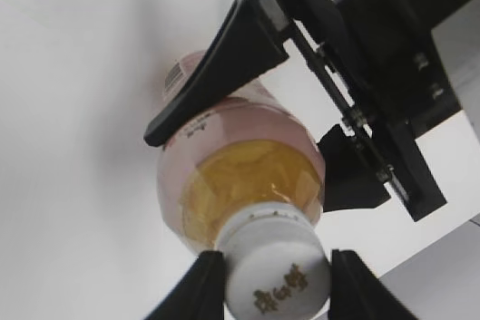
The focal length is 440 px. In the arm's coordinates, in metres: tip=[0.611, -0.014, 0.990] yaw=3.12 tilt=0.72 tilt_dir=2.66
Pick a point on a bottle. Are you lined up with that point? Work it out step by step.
Bottle: pixel (241, 169)
Where the gripper would land, going straight down: (279, 288)
Gap right in the image: about 0.014 m (measured in the arm's xy plane; from this camera angle, the point appears left of the landing spot)
Gap up in the image: about 0.012 m
Image right, in the arm's axes = (cos(yaw), sin(yaw)) = (cos(3.12), sin(3.12)) = (-1.000, 0.022)
Image up, in the arm's axes = (-sin(yaw), cos(yaw)) = (-0.022, -1.000)
Move = gap right * image right + gap up * image up = 0.014 * (-1.000, 0.022) + 0.012 * (-0.022, -1.000) = (-0.014, -0.012) m
Goal = tip + move = (0.611, -0.014) + (-0.014, -0.012) = (0.597, -0.026) m
Distance to move = sqrt((-0.014)^2 + (-0.012)^2) = 0.018 m
Lined up (within 0.02 m)? 0.018 < 0.02, so yes
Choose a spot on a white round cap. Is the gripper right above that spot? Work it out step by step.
White round cap: pixel (278, 281)
Where the gripper would land, going straight down: (279, 288)
Gap right in the image: about -0.002 m
Gap up in the image: about 0.008 m
Image right, in the arm's axes = (cos(yaw), sin(yaw)) = (cos(3.12), sin(3.12)) = (-1.000, 0.022)
Image up, in the arm's axes = (-sin(yaw), cos(yaw)) = (-0.022, -1.000)
Move = gap right * image right + gap up * image up = -0.002 * (-1.000, 0.022) + 0.008 * (-0.022, -1.000) = (0.002, -0.008) m
Goal = tip + move = (0.611, -0.014) + (0.002, -0.008) = (0.613, -0.022) m
Distance to move = sqrt(0.002^2 + (-0.008)^2) = 0.008 m
Lined up (within 0.02 m)? 0.008 < 0.02, so yes
